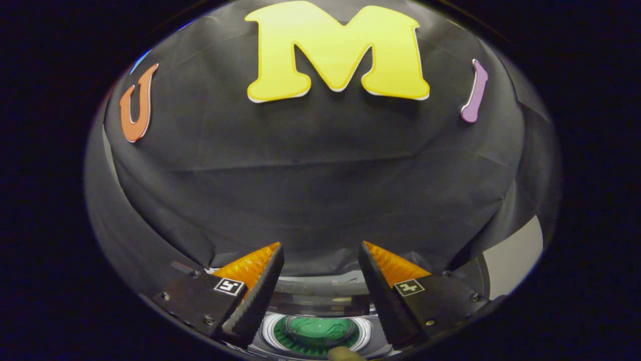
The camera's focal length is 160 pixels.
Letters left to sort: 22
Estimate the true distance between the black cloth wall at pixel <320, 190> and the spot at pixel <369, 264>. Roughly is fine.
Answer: 31 cm.
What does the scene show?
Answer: A wide, rounded view shows three colored letter shapes on wrinkled black cloth: an orange U, a yellow M and a purple one that looks like an I or J. Two dark gripper fingers with orange parts reach in from the bottom. Between them, at the lower edge, is a round green object with a pale rim.
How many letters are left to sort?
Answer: There are 22 letters left to sort.
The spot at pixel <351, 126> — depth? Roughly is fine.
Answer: 31 cm.
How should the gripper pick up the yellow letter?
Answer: Grip it gently by one of its legs, keeping the fingers clear of the cloth behind it.
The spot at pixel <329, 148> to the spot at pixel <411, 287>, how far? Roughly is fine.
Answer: 32 cm.
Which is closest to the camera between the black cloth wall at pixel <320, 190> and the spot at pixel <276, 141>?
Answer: The spot at pixel <276, 141>.
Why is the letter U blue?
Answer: The letter U isn't blue; it is orange.
